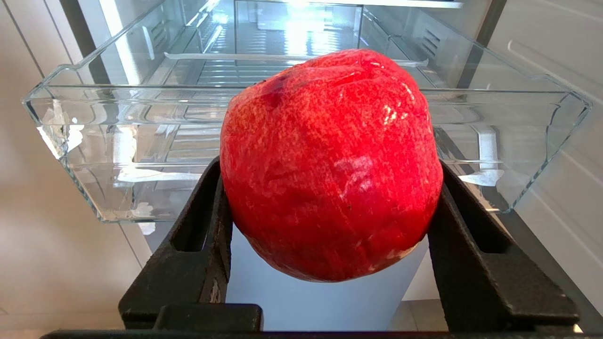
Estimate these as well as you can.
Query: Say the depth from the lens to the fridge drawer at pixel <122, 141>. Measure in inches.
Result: 10.5
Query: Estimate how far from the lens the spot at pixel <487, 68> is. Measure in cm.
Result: 41.3
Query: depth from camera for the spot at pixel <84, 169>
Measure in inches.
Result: 11.0
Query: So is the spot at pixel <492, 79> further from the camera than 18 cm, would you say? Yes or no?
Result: Yes.
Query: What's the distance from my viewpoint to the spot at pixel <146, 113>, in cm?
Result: 25.4
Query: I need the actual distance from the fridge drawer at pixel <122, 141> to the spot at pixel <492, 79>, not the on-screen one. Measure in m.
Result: 0.448
